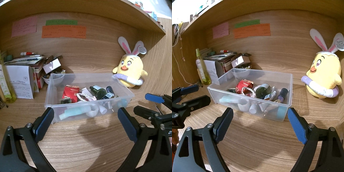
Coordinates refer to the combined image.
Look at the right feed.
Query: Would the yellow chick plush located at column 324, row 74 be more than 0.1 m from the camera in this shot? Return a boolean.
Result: true
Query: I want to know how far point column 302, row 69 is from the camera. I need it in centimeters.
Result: ~35.0 cm
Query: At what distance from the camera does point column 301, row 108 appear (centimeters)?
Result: ~23.4 cm
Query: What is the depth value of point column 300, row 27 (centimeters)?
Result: ~25.2 cm
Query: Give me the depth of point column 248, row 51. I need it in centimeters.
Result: ~41.0 cm
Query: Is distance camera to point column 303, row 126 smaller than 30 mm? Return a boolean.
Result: false
